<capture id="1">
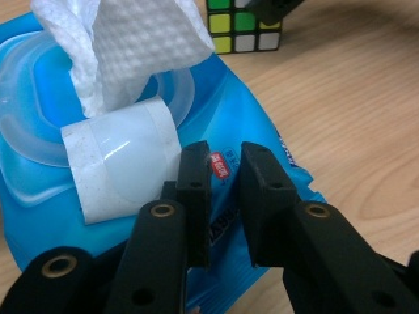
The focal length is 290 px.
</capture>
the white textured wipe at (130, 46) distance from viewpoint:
9.4cm
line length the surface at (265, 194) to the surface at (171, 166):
4.3cm
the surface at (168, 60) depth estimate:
9.6cm
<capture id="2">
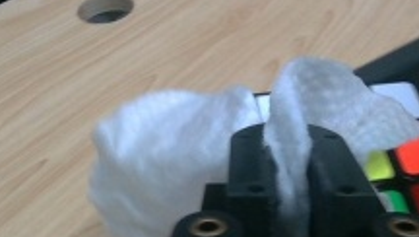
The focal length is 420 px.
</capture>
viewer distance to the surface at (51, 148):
27.7cm
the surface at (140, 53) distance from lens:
34.2cm
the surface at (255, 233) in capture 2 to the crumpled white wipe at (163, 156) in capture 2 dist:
5.3cm
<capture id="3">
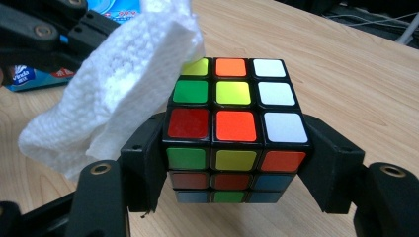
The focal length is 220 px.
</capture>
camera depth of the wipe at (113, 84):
8.3cm
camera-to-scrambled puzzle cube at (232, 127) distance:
7.5cm
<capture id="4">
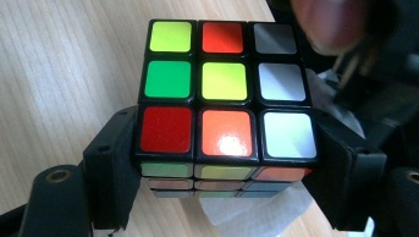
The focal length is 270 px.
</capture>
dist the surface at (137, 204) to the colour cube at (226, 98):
10.8cm
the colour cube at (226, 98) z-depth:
7.6cm
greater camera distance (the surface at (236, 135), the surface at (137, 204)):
the surface at (137, 204)
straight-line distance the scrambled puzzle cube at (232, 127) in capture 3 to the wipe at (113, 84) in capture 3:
4.9cm
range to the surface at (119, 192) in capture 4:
6.1cm
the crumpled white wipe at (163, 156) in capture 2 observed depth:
12.1cm
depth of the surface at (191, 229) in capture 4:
17.9cm
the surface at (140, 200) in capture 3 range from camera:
6.6cm
